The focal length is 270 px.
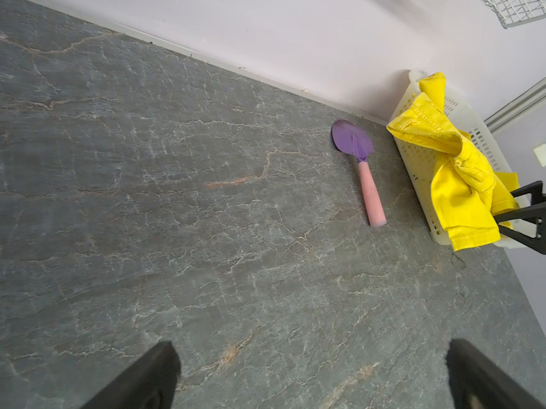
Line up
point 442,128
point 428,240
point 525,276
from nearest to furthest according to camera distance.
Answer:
point 442,128 < point 428,240 < point 525,276

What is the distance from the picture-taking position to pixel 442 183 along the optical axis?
14.42 inches

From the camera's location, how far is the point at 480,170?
1.127 ft

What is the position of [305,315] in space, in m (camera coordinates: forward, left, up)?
(0.306, -0.039, -0.117)

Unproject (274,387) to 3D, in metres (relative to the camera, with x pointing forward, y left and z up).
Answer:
(0.261, -0.003, -0.162)

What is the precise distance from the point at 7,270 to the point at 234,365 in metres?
0.186

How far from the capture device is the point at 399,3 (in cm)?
40.9

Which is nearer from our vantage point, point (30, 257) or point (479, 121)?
point (30, 257)

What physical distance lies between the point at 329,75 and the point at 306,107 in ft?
0.266

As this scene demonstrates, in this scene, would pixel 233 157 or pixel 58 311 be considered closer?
pixel 58 311

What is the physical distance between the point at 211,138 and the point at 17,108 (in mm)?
173

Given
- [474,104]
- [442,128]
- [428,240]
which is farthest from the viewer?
[474,104]

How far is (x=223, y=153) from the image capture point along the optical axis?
13.91 inches

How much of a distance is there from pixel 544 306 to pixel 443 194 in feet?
1.516

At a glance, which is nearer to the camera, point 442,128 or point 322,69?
point 442,128

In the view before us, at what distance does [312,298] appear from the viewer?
318 millimetres

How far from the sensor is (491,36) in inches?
18.94

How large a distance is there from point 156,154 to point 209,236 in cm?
10.3

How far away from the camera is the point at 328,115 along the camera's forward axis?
1.621 feet

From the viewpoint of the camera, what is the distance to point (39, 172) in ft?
0.854

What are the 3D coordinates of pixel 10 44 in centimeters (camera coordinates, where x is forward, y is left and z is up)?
(30.0, 25.3, 14.7)

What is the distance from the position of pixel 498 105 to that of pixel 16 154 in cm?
92.1

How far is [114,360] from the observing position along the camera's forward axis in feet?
0.737
